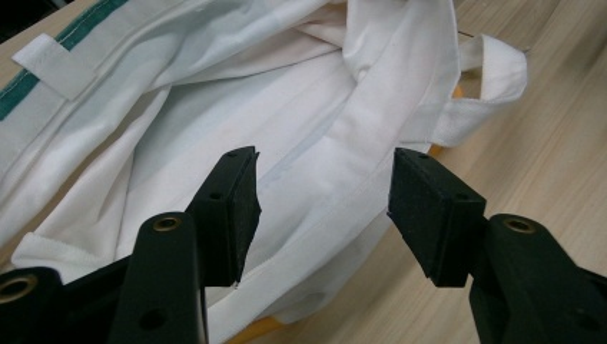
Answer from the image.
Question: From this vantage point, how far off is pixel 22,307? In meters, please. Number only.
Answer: 0.05

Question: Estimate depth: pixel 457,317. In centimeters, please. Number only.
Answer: 16

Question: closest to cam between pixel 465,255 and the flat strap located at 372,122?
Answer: pixel 465,255

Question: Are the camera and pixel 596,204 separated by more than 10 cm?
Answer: yes

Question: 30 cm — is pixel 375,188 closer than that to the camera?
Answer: yes

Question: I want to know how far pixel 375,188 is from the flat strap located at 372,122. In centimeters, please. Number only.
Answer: 6

